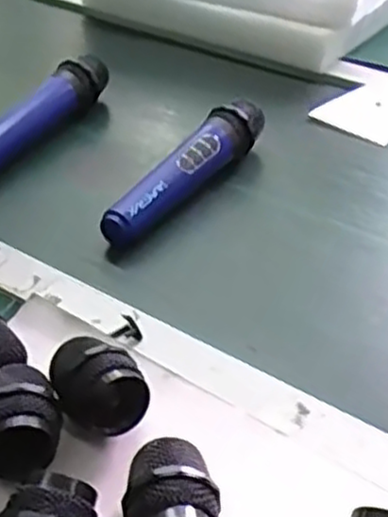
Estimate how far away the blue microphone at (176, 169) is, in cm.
64.0
